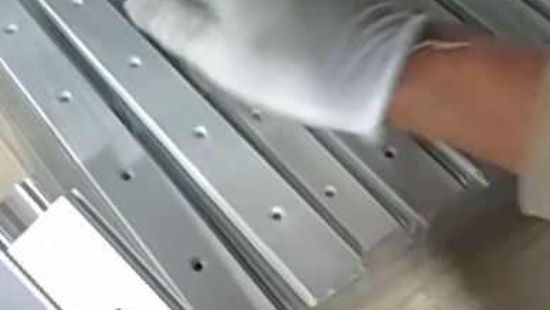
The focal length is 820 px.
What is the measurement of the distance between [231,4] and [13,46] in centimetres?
14.7

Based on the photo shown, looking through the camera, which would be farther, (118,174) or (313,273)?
(118,174)

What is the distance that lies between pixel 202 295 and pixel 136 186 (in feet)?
0.209

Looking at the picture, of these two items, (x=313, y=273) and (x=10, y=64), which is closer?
(x=313, y=273)

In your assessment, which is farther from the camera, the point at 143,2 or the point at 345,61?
the point at 143,2

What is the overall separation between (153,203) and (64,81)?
0.290 ft

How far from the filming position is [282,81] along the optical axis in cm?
34.7

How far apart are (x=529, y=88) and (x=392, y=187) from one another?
9.6 cm

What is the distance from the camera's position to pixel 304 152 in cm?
41.3

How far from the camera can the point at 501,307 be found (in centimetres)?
40.3

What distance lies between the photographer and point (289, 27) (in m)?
0.341

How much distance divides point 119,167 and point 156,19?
7.3 centimetres

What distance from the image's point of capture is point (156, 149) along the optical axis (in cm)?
39.5

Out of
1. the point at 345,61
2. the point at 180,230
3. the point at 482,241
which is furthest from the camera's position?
the point at 482,241

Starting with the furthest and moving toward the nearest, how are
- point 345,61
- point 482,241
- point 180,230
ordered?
point 482,241
point 180,230
point 345,61

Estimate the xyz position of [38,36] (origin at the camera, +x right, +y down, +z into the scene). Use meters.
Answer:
(-0.126, -0.063, 0.434)

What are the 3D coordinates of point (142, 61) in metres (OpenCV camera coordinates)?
(-0.069, -0.048, 0.421)

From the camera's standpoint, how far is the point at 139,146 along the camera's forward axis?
398 mm

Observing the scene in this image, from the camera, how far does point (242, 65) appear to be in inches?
13.86

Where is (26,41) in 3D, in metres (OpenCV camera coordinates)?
(-0.132, -0.060, 0.432)

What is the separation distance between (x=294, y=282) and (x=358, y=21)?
0.369 feet

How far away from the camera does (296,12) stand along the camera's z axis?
33.9 cm

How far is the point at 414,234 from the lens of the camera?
390 mm
